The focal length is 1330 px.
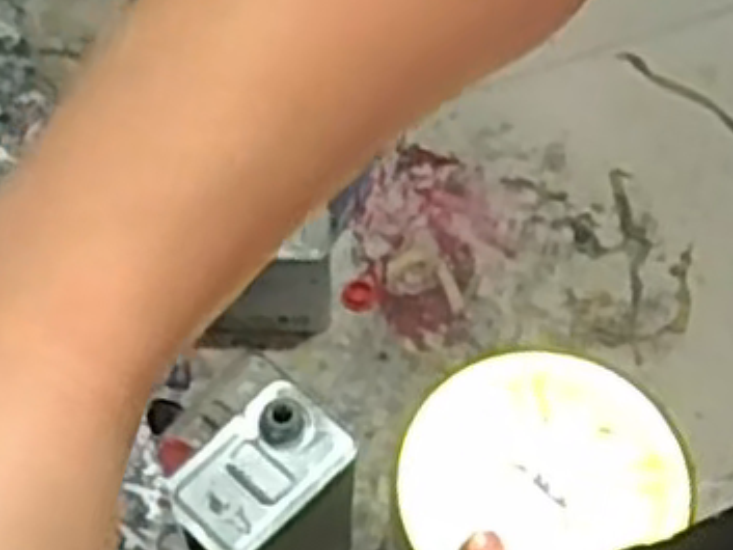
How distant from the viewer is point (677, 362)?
1.477 metres

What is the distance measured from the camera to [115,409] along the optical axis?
273 mm

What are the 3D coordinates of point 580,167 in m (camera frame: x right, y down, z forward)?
(0.251, -0.126, 1.575)

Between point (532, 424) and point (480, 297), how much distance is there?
37.6cm

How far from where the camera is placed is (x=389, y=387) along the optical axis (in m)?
1.472

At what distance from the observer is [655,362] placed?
1.477 metres

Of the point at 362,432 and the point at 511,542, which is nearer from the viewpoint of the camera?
the point at 511,542

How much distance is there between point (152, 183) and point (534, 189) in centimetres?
130.8

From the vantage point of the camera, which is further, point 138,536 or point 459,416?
point 459,416

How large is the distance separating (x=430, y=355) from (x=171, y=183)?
47.81 inches

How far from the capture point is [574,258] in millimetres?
1536

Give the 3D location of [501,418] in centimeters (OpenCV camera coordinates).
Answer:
(11.7, 12.4, 115.3)

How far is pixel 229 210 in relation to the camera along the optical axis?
0.287 meters

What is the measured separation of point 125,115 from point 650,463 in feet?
3.064

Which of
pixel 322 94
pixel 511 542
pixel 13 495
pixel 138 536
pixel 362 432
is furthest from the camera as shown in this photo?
pixel 362 432

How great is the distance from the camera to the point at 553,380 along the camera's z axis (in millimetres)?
1173

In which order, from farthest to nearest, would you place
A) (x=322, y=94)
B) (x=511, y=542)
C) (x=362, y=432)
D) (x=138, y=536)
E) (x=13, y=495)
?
(x=362, y=432) > (x=511, y=542) > (x=138, y=536) > (x=322, y=94) > (x=13, y=495)

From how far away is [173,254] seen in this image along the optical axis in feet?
0.920

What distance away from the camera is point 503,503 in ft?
3.693

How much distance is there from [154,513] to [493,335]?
0.805 metres

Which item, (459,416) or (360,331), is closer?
(459,416)

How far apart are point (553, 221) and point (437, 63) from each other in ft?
4.103

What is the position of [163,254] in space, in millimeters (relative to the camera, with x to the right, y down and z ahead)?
(-43, -4, 279)
